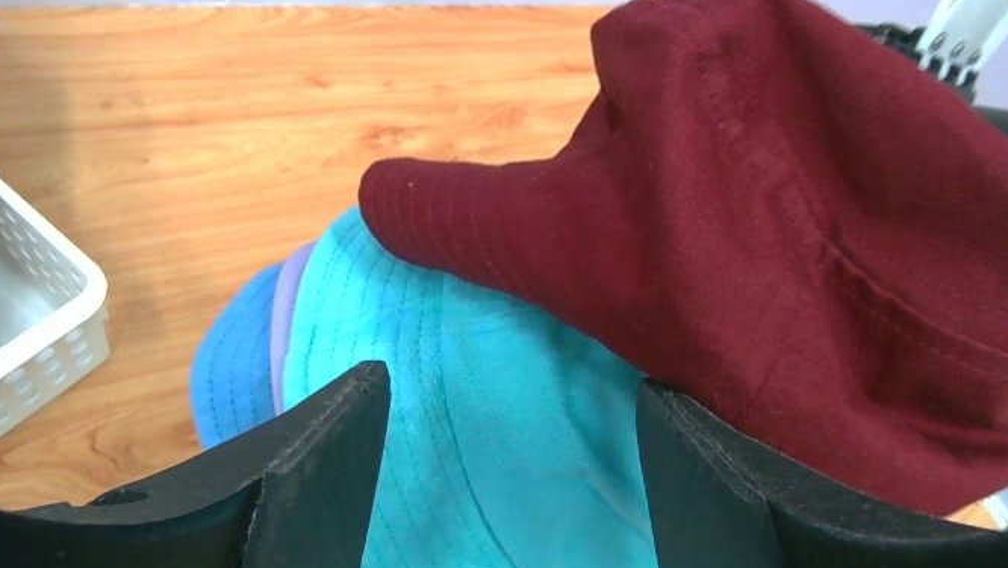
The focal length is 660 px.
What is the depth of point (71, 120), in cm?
42.9
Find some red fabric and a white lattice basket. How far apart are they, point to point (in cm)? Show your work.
Red fabric: at (786, 226), depth ≈ 13.3 cm
White lattice basket: at (20, 284), depth ≈ 36.4 cm
Offset across the image ≈ 33.5 cm
Depth offset = 36.4 - 13.3 = 23.1 cm
Straight-line distance = sqrt(offset across the image^2 + depth offset^2) = sqrt(33.5^2 + 23.1^2) = 40.7 cm
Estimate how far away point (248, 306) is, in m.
0.224
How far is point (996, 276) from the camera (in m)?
0.126
